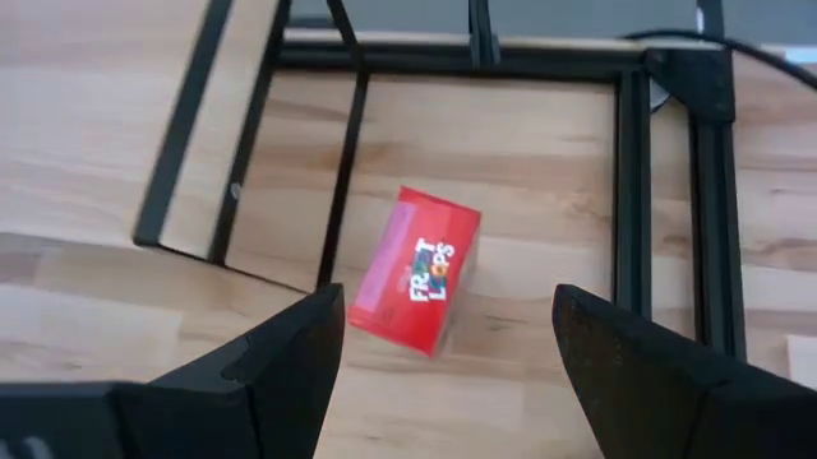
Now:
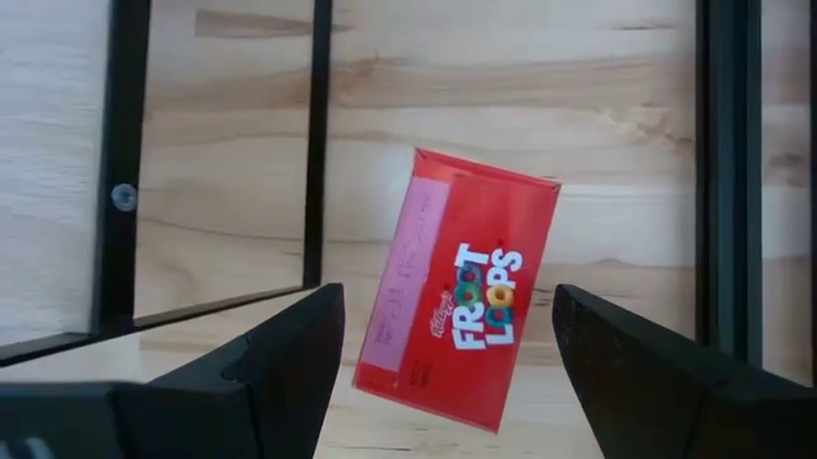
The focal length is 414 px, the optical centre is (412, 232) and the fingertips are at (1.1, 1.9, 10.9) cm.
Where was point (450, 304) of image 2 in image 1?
[410, 273]
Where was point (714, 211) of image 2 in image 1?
[621, 267]
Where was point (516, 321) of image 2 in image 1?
[448, 288]
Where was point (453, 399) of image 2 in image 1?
[407, 331]
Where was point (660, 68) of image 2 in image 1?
[589, 166]
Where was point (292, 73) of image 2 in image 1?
[331, 146]
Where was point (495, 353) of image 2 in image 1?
[433, 304]
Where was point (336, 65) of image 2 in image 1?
[361, 144]
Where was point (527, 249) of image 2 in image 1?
[458, 244]
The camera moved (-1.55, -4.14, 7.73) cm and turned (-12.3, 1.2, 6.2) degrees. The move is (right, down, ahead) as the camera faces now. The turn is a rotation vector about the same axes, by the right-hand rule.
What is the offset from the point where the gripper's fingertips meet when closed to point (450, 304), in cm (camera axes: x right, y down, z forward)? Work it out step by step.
Match in image 1: (410, 273)
Lens distortion: small
With the camera's turn undone = (410, 273) rotated by (12.3, -1.2, -6.2) degrees = (401, 184)
Parallax in y = 184 - 304 = -120 px
Pixels from centre = 184 - 232 = -48 px
Depth = (focal length * move down - pixels from centre * move ahead) / parallax = (414 * (-4.14) - (-48) * 7.73) / (-120) = (-1713.96 - (-371.04)) / (-120) = -1342.92 / (-120) = 11.2 cm
Right of the camera = (x - centre x) * depth / focal length = (450 - 412) * 11.2 / 414 = 1.0 cm
Down from the camera = (y - centre y) * depth / focal length = (304 - 232) * 11.2 / 414 = 1.9 cm
From the fingertips = (right, down, depth) - fingertips = (1.0, 1.9, 11.2) - (1.1, 1.9, 10.9) = (-0.1, 0.0, 0.3) cm
Between the fingers? yes
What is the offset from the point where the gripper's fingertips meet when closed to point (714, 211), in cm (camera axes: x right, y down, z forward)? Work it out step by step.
Match in image 1: (621, 267)
Lens distortion: small
With the camera's turn undone = (621, 267) rotated by (12.3, -1.2, -6.2) degrees = (610, 156)
Parallax in x = 610 - 714 = -104 px
Pixels from centre = 610 - 412 = 198 px
Depth = (focal length * move right - pixels from centre * move ahead) / parallax = (414 * (-1.55) - 198 * 7.73) / (-104) = (-641.7 - 1530.54) / (-104) = -2172.24 / (-104) = 20.9 cm
Right of the camera ≈ 15.5 cm
Down from the camera ≈ -1.1 cm
From the fingertips = (right, down, depth) - fingertips = (15.5, -1.1, 20.9) - (1.1, 1.9, 10.9) = (14.4, -3.0, 10.0) cm
Between the fingers? no
